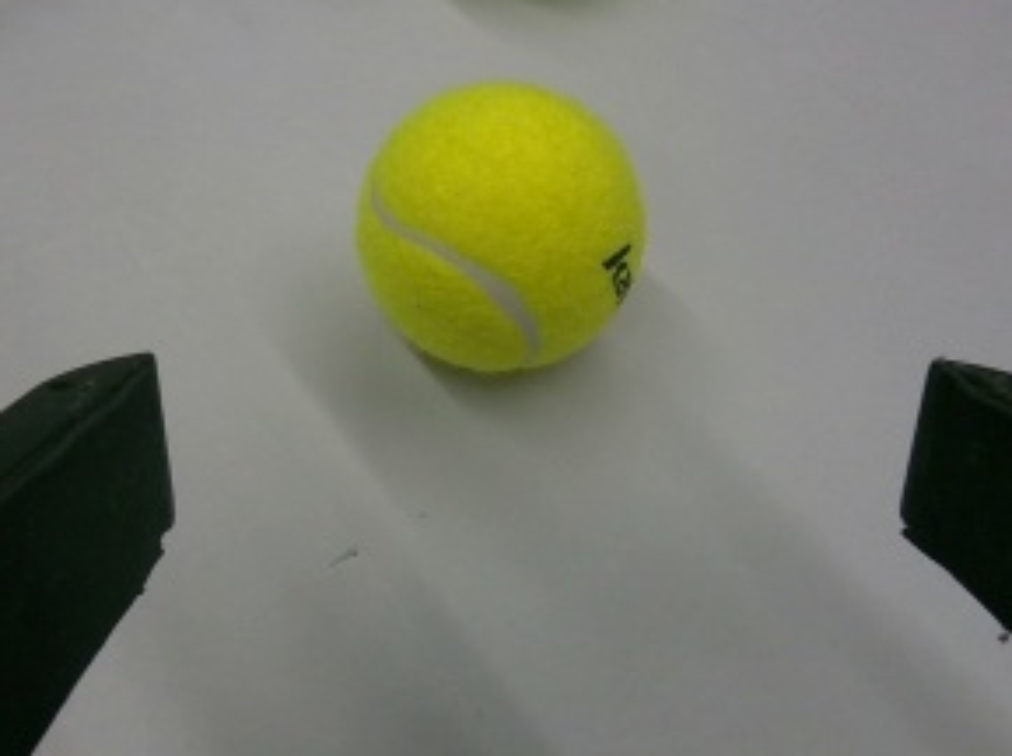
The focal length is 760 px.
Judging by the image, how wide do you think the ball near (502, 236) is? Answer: 60 mm
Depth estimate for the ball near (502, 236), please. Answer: 147 mm
